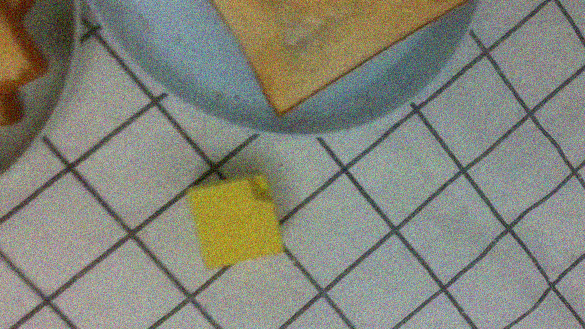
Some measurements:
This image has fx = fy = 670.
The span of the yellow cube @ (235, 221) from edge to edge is 3.5 centimeters.
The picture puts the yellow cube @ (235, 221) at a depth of 29.4 centimeters.
